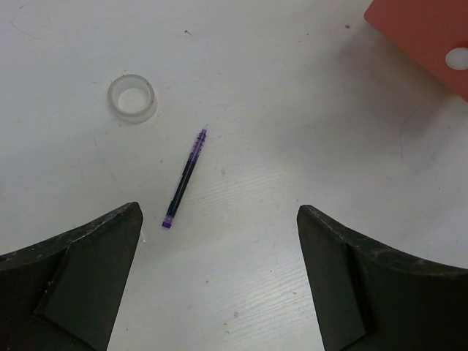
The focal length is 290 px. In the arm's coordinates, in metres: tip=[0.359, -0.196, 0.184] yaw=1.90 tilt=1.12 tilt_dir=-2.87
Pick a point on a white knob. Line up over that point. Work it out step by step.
White knob: at (455, 55)
Going straight down, the gripper lands at: (207, 228)
Error right in the image: about 0.208 m
Error up in the image: about 0.141 m
Image right, in the arm's axes = (cos(yaw), sin(yaw)) = (cos(1.90), sin(1.90)) = (-0.323, 0.946)
Image up, in the arm's axes = (-sin(yaw), cos(yaw)) = (-0.946, -0.323)
Move = error right * image right + error up * image up = 0.208 * (-0.323, 0.946) + 0.141 * (-0.946, -0.323) = (-0.201, 0.151) m
New position = tip + move = (0.359, -0.196) + (-0.201, 0.151) = (0.158, -0.045) m
Length of the move = sqrt((-0.201)^2 + 0.151^2) = 0.251 m
Lined up before moving (within 0.02 m)? 0.251 >= 0.02, so no
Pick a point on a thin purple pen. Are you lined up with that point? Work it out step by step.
Thin purple pen: at (197, 148)
Going straight down, the gripper lands at: (207, 228)
Error right in the image: about -0.013 m
Error up in the image: about 0.087 m
Image right, in the arm's axes = (cos(yaw), sin(yaw)) = (cos(1.90), sin(1.90)) = (-0.323, 0.946)
Image up, in the arm's axes = (-sin(yaw), cos(yaw)) = (-0.946, -0.323)
Move = error right * image right + error up * image up = -0.013 * (-0.323, 0.946) + 0.087 * (-0.946, -0.323) = (-0.078, -0.040) m
New position = tip + move = (0.359, -0.196) + (-0.078, -0.040) = (0.281, -0.236) m
Length of the move = sqrt((-0.078)^2 + (-0.040)^2) = 0.088 m
Lined up (within 0.02 m)? 0.088 >= 0.02, so no
